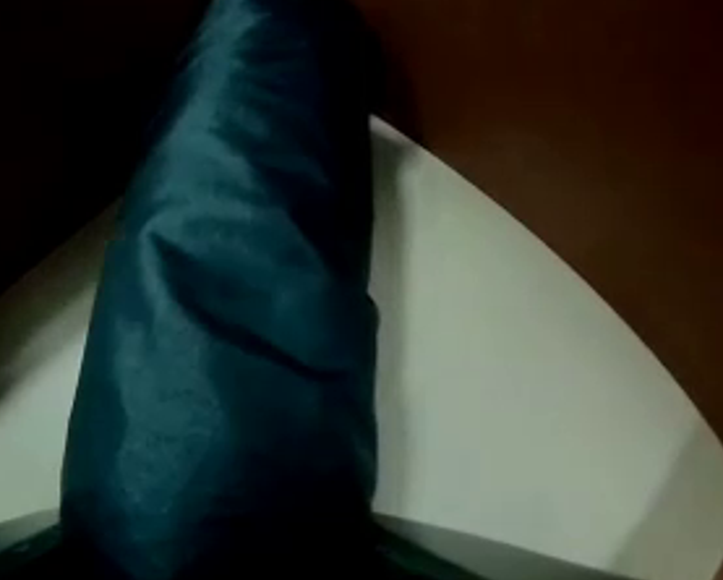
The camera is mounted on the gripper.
From the camera, how far is the dark folded umbrella at (230, 286)? Report lengths in centimetres. A rough figure will do. Say it as you would aloud.
Answer:
Nine centimetres.
Give me the range from the camera to the surface at (84, 225). Report lengths in centimetres. A rough figure will do. Say it as you would aloud.
Answer:
Fourteen centimetres.
What is the distance between the surface at (591, 236) and the surface at (421, 40), measured point to point? Report lengths in centimetres. A rough figure will do. Say it as you would aloud.
Answer:
Nine centimetres.
Who's closer to the camera, the surface at (429, 131) or the surface at (384, 346)?
Answer:
The surface at (384, 346).
Distance, the dark folded umbrella at (230, 286) to the surface at (84, 225)? Report lengths in centimetres. A rough figure will do. Say it as you would aloud.
Answer:
Ten centimetres.
Estimate how far from the lens the surface at (207, 414) is. Report lengths in centimetres. A rough figure will do. Say it as you would aloud.
Answer:
Eight centimetres.
camera-to-surface at (478, 192) minus camera-to-surface at (421, 40)? Report lengths in centimetres. A rough figure will do. Say it as you would aloud.
Answer:
Three centimetres.
What's the depth of the surface at (591, 236) in this frame? Report lengths in centimetres. A rough figure will do. Say it as you would aloud.
Answer:
Fourteen centimetres.
